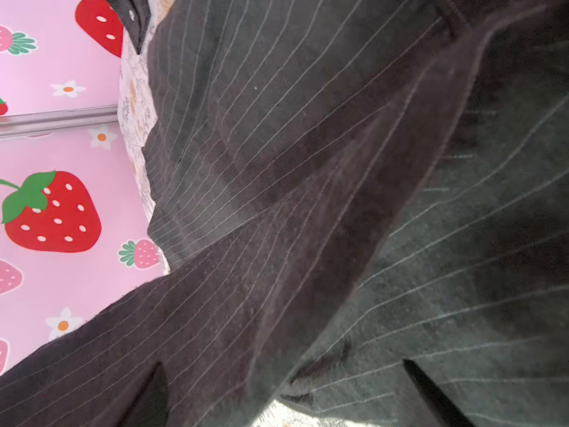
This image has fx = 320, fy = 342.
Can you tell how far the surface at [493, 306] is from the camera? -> about 9.9 centimeters
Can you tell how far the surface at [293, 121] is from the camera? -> about 17.8 centimeters
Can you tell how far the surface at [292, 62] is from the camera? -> about 15.8 centimeters
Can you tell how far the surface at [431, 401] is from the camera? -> about 7.5 centimeters
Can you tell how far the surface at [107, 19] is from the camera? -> about 50.5 centimeters
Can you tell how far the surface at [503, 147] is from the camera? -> about 8.5 centimeters
